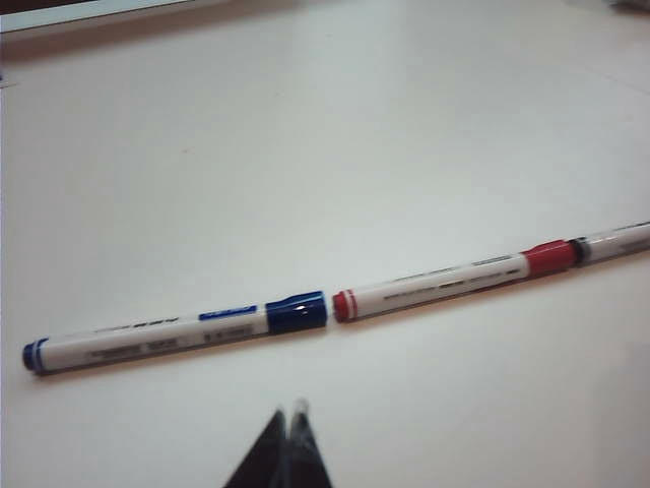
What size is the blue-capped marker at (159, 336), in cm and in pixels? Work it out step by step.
Physical size ~ 14.2 cm
Edge pixels: (24, 359), (325, 308)
Size in the image = sqrt((325 - 24)**2 + (359 - 308)**2) = 305 px
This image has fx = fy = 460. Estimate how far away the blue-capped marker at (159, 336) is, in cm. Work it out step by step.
Depth = focal length * physical size / size in the image = 460 * 14.2 / 305 = 21.4 cm
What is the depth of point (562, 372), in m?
0.223
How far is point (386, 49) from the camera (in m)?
0.520
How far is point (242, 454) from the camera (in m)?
0.193
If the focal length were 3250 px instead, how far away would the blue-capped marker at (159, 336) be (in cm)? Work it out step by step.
Depth = focal length * physical size / size in the image = 3250 * 14.2 / 305 = 151.3 cm
